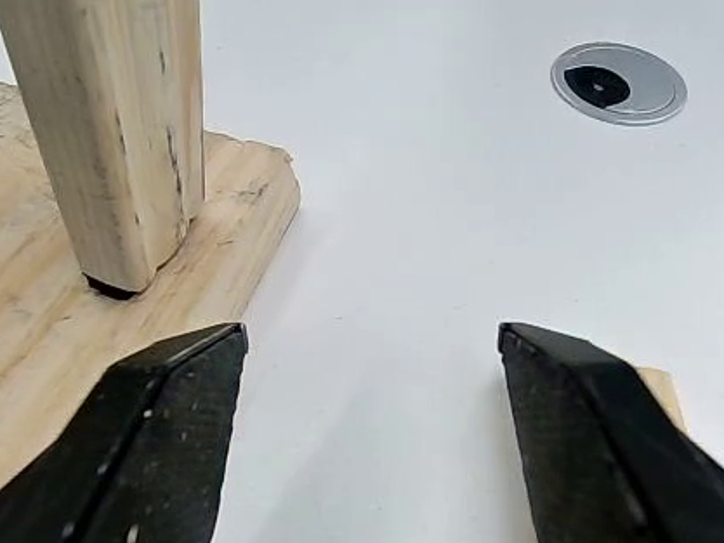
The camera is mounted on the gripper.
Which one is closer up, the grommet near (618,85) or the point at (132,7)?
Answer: point at (132,7)
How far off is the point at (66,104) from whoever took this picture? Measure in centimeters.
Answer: 10.8
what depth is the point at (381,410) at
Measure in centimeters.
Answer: 15.3
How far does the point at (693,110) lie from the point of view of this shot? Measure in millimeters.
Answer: 238
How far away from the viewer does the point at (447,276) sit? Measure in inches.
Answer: 7.2
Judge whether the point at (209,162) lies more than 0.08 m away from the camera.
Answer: Yes
